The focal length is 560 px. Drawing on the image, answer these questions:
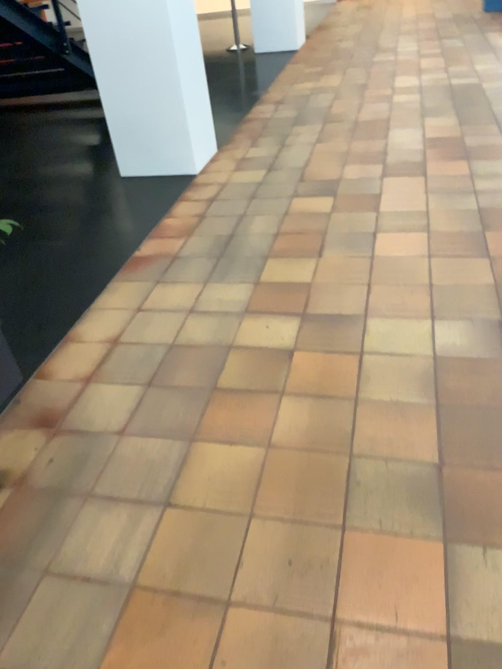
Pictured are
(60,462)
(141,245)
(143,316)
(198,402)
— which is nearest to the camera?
(60,462)

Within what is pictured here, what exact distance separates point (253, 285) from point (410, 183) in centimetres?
138

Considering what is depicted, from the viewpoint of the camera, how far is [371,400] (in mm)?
1866

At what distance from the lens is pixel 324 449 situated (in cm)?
171

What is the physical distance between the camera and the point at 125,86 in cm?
367

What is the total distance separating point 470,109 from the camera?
4.50 meters

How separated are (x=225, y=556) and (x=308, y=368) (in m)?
0.78

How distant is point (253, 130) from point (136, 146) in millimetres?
1191

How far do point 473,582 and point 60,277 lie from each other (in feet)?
7.60

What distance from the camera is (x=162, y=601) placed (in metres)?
1.37

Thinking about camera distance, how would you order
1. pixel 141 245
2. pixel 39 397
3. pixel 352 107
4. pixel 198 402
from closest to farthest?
pixel 198 402 → pixel 39 397 → pixel 141 245 → pixel 352 107

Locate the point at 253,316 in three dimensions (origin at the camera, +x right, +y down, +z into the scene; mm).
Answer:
(16, -46, 2354)

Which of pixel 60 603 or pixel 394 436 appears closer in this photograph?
pixel 60 603

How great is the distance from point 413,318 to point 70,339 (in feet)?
4.63

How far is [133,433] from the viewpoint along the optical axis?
1.86 metres

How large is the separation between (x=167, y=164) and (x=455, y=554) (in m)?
3.18

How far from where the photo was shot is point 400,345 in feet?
6.84

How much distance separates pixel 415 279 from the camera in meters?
2.45

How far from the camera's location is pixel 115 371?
7.07 ft

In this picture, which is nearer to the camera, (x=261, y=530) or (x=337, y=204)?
(x=261, y=530)

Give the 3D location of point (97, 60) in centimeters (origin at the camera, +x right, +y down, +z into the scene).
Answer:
(-98, -171, 359)

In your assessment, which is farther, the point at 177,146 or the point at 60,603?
the point at 177,146

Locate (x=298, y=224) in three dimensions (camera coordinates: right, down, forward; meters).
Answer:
(0.26, -0.55, 3.04)
